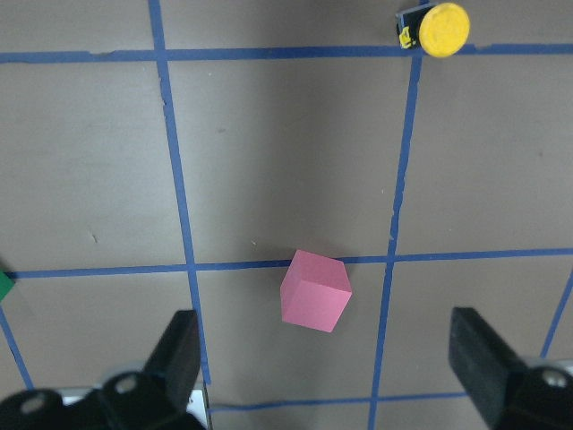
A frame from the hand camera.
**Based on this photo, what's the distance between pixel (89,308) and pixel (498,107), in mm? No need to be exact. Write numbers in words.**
Five hundred twenty-four millimetres.

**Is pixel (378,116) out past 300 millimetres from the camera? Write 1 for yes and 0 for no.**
1

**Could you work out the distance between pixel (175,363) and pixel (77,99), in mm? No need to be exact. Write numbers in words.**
Three hundred seventy millimetres.

